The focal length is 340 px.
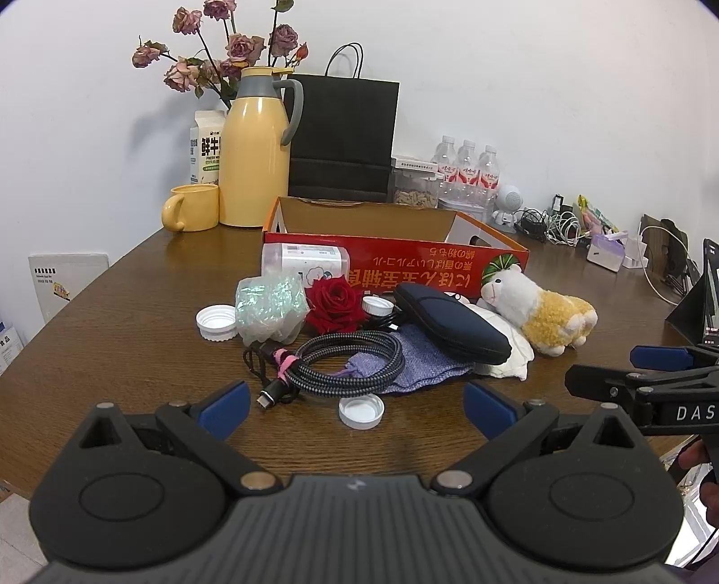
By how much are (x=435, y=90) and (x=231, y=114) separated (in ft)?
1.725

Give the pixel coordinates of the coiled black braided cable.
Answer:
(341,366)

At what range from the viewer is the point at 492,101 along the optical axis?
753 mm

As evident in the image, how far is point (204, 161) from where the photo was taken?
59.8 centimetres

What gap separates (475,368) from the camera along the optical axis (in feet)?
0.876

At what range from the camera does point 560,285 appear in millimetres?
509

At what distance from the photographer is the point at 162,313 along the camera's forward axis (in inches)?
11.97

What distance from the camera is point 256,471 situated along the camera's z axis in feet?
0.205

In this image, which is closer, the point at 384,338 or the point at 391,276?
the point at 384,338

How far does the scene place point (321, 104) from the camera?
25.38 inches

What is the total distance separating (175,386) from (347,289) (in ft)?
0.541

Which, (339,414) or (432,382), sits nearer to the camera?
(339,414)

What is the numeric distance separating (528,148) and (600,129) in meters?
0.335

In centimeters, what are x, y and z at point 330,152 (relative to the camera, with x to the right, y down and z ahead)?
(-6.0, -32.6, 69.0)

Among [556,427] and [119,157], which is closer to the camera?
[556,427]

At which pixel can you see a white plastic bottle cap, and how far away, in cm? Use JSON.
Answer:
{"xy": [361, 411], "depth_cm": 21.1}

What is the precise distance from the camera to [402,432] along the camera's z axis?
207mm

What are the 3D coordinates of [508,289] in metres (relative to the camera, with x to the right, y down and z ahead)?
(0.157, -0.011, 0.326)

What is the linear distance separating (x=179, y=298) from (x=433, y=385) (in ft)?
0.913
